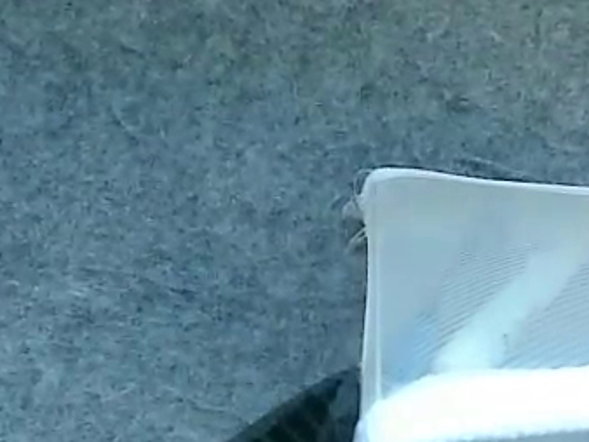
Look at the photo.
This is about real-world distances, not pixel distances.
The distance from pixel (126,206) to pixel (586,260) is seventeen centimetres.
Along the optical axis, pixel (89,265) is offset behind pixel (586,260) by five centimetres.
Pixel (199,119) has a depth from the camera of thirty-one centimetres.
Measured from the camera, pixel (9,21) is thirty-three centimetres away.
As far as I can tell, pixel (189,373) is thirty centimetres from the camera.
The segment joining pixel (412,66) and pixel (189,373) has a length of fourteen centimetres.
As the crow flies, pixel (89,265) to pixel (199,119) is seven centimetres.
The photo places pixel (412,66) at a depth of thirty-one centimetres.
